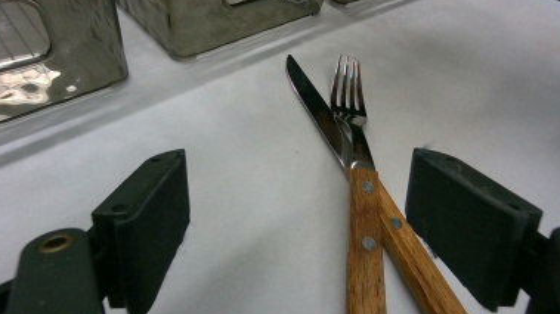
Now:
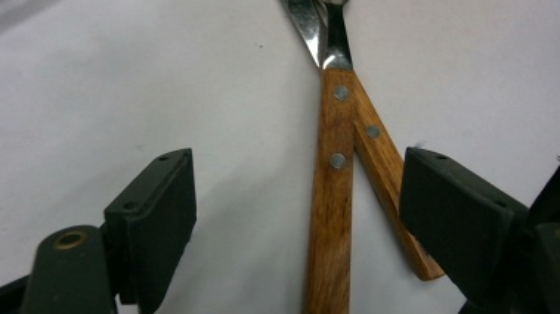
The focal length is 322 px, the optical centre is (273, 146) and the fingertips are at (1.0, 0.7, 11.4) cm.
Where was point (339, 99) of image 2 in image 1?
[366, 192]
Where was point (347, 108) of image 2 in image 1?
[374, 199]
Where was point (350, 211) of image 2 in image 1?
[384, 291]
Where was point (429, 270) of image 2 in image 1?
out of view
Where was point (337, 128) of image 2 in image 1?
[366, 216]
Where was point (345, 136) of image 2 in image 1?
[373, 223]
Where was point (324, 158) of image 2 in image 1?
[356, 240]
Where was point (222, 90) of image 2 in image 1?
[264, 183]
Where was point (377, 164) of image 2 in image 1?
[403, 251]
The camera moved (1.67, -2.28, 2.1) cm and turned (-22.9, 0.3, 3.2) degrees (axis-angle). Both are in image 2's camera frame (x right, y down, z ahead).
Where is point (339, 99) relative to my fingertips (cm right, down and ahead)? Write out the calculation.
Match in image 1: (366, 192)
Lens distortion: small
Corrected for the turn = (366, 192) rotated by (22.9, -0.3, -3.2) degrees = (365, 56)
Disparity in y = 56 - 99 = -43 px
Pixels from centre = 56 - 146 = -90 px
Depth = (focal length * move down - pixels from centre * move ahead) / disparity = (322 * (-2.28) - (-90) * 2.1) / (-43) = (-734.16 - (-189)) / (-43) = -545.16 / (-43) = 12.7 cm
Right of the camera = (x - centre x) * depth / focal length = (339 - 273) * 12.7 / 322 = 2.6 cm
Down from the camera = (y - centre y) * depth / focal length = (99 - 146) * 12.7 / 322 = -1.9 cm
Offset = (right, down, depth) - fingertips = (2.6, -1.9, 12.7) - (1.0, 0.7, 11.4) = (1.6, -2.6, 1.3) cm
Would the fingertips close on that exact spot? no
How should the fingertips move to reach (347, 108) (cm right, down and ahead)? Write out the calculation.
Match in image 1: (374, 199)
Lens distortion: small
Corrected for the turn = (374, 199) rotated by (22.9, -0.3, -3.2) degrees = (373, 63)
Disparity in y = 63 - 108 = -45 px
Pixels from centre = 63 - 146 = -83 px
Depth = (focal length * move down - pixels from centre * move ahead) / disparity = (322 * (-2.28) - (-83) * 2.1) / (-45) = (-734.16 - (-174.3)) / (-45) = -559.86 / (-45) = 12.4 cm
Right of the camera = (x - centre x) * depth / focal length = (347 - 273) * 12.4 / 322 = 2.8 cm
Down from the camera = (y - centre y) * depth / focal length = (108 - 146) * 12.4 / 322 = -1.5 cm
Offset = (right, down, depth) - fingertips = (2.8, -1.5, 12.4) - (1.0, 0.7, 11.4) = (1.8, -2.2, 1.0) cm
Would the fingertips close on that exact spot? no
